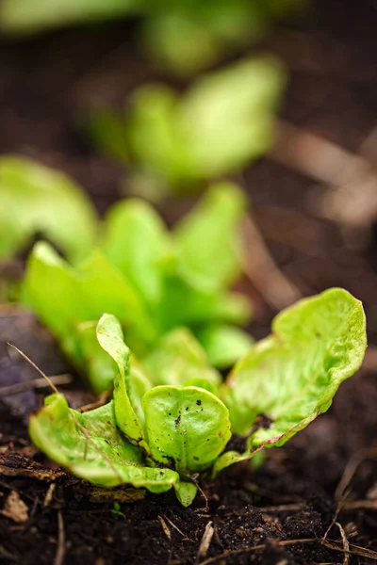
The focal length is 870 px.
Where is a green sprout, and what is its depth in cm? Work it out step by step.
Pixel: (204, 410)
Edges: (55, 460), (366, 342)
Size in the image = sqrt((366 - 55)^2 + (460 - 342)^2) = 333 px
True size: about 9.5 cm
Depth = focal length * true size / size in the image = 870 * 9.5 / 333 = 24.8 cm
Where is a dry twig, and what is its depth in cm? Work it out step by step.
Pixel: (266, 270)
Edges: (244, 221), (285, 306)
Size in the image = sqrt((285 - 244)^2 + (306 - 221)^2) = 94 px
True size: about 4.4 cm
Depth = focal length * true size / size in the image = 870 * 4.4 / 94 = 40.7 cm
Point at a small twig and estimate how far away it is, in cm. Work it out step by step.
Pixel: (71, 414)
Edges: (10, 344), (122, 481)
Size in the image = sqrt((122 - 10)^2 + (481 - 344)^2) = 177 px
True size: about 4.6 cm
Depth = focal length * true size / size in the image = 870 * 4.6 / 177 = 22.6 cm
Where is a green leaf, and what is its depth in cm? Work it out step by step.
Pixel: (97, 449)
Edges: (31, 415), (191, 498)
Size in the image = sqrt((191 - 31)^2 + (498 - 415)^2) = 180 px
True size: about 4.8 cm
Depth = focal length * true size / size in the image = 870 * 4.8 / 180 = 23.2 cm
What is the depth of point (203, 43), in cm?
53.4
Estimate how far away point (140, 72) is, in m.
0.521
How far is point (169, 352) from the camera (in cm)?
29.1
